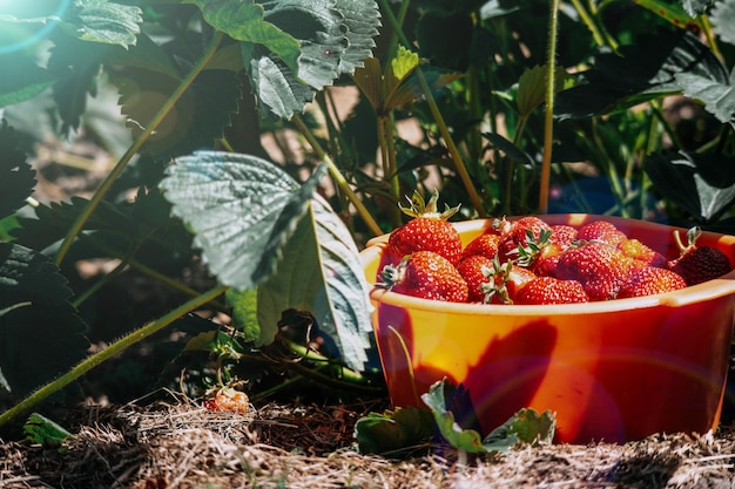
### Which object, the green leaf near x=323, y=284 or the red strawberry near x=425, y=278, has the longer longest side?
The green leaf.

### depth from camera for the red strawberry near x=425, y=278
It's about 27.1 inches away.

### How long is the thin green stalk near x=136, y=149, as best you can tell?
It comes to about 5.5 inches.

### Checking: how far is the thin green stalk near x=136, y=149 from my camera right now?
The camera is 28.5 inches from the thin green stalk near x=136, y=149.

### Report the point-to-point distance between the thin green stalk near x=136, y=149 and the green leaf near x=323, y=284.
Just about 5.7 inches.

